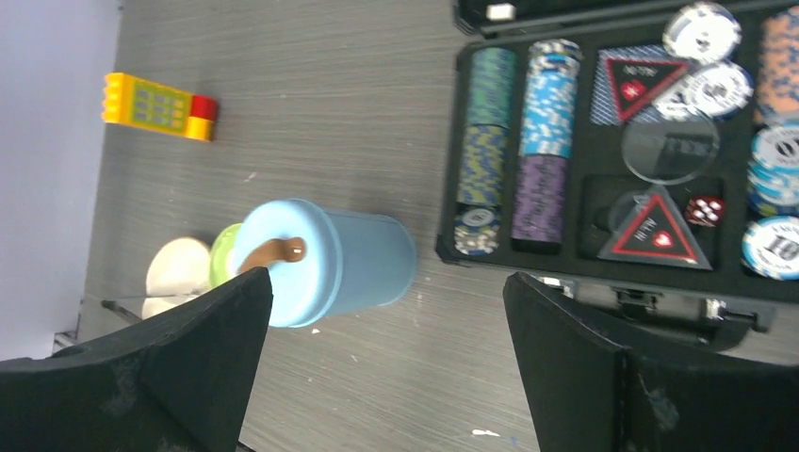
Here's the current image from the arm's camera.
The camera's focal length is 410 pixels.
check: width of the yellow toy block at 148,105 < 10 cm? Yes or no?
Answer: Yes.
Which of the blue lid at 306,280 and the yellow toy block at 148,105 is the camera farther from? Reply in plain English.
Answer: My answer is the yellow toy block.
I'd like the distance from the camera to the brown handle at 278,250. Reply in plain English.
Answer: Approximately 31.4 cm.
